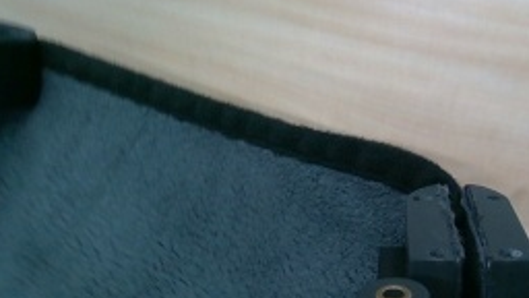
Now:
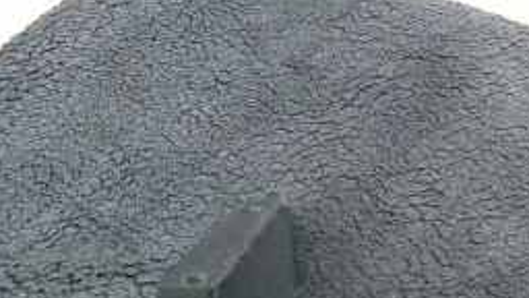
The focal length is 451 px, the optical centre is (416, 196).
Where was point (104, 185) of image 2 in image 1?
out of view
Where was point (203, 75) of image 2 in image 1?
out of view
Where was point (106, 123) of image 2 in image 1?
out of view
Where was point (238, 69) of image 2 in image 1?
out of view
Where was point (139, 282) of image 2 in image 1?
out of view
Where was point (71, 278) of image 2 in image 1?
out of view
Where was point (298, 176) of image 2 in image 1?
out of view
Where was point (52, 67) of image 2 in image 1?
out of view
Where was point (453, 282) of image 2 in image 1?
out of view
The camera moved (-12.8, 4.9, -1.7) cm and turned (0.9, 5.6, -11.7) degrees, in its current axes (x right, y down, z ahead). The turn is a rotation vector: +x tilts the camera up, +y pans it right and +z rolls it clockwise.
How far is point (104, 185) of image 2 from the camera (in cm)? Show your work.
Same point in image 1: out of view, so can't triangulate
Depth by eye ≈ 10.3 cm
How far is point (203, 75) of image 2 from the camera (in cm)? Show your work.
Same point in image 1: out of view, so can't triangulate
Depth by eye ≈ 12.3 cm
